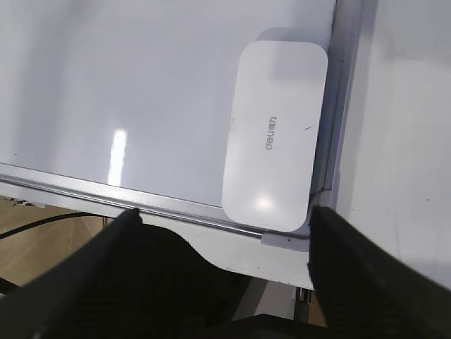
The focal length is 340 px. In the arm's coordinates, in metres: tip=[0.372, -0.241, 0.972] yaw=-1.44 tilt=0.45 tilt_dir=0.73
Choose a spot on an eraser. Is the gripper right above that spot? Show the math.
Eraser: pixel (277, 135)
Where the gripper would land: (266, 183)
Error right in the picture ≈ 0.006 m
Error up in the picture ≈ 0.033 m
Picture right, in the arm's axes = (cos(yaw), sin(yaw)) = (cos(-1.44), sin(-1.44)) = (0.130, -0.991)
Picture up, in the arm's axes = (-sin(yaw), cos(yaw)) = (0.991, 0.130)
Move = error right · picture right + error up · picture up = 0.006 · (0.130, -0.991) + 0.033 · (0.991, 0.130) = (0.033, -0.002) m
Target = tip + move = (0.372, -0.241) + (0.033, -0.002) = (0.405, -0.243) m
Distance to move = √(0.033² + (-0.002)²) = 0.033 m
Lined up (within 0.02 m)? 0.033 ≥ 0.02, so no
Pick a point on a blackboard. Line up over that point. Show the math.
Blackboard: pixel (105, 106)
Where the gripper would land: (266, 183)
Error right in the picture ≈ -0.150 m
Error up in the picture ≈ 0.059 m
Picture right, in the arm's axes = (cos(yaw), sin(yaw)) = (cos(-1.44), sin(-1.44)) = (0.130, -0.991)
Picture up, in the arm's axes = (-sin(yaw), cos(yaw)) = (0.991, 0.130)
Move = error right · picture right + error up · picture up = -0.150 · (0.130, -0.991) + 0.059 · (0.991, 0.130) = (0.039, 0.156) m
Target = tip + move = (0.372, -0.241) + (0.039, 0.156) = (0.411, -0.085) m
Distance to move = √(0.039² + 0.156²) = 0.161 m
Lined up to begin with (within 0.02 m)? 0.161 ≥ 0.02, so no
